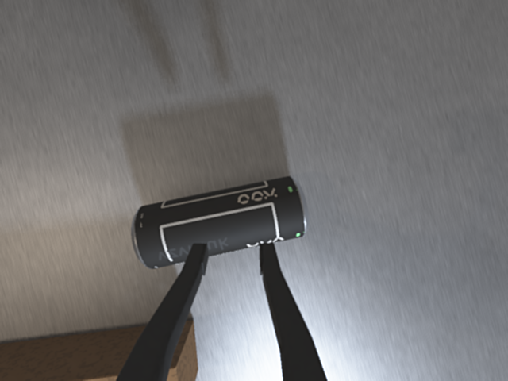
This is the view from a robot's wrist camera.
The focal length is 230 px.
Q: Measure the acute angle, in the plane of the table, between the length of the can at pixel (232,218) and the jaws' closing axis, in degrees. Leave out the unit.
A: 11
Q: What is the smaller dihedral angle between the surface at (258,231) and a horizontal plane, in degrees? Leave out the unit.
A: 24
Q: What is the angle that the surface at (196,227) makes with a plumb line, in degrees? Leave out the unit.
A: 85
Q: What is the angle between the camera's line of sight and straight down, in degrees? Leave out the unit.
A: 3
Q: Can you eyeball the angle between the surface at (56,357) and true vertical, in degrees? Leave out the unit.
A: 0
